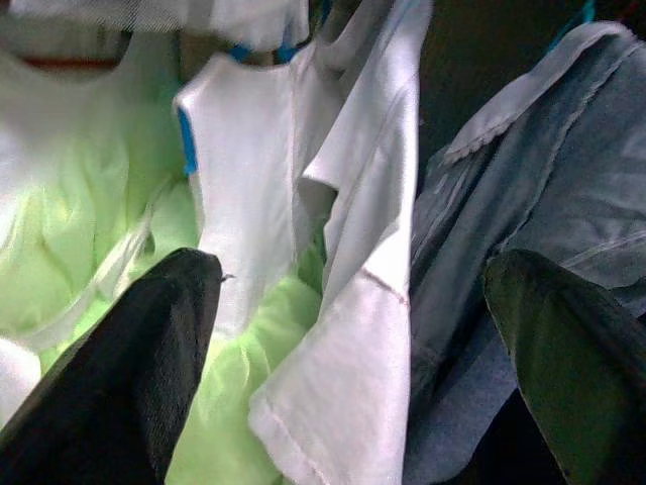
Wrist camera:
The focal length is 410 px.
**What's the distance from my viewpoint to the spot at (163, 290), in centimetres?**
7.2

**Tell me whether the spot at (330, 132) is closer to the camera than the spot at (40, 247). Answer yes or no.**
No

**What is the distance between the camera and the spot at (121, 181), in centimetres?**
31.9

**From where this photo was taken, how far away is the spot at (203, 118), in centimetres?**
24.5

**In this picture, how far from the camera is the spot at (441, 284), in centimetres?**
31.5

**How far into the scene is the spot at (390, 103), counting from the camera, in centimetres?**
27.6

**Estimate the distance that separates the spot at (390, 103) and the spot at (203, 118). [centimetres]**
12.3

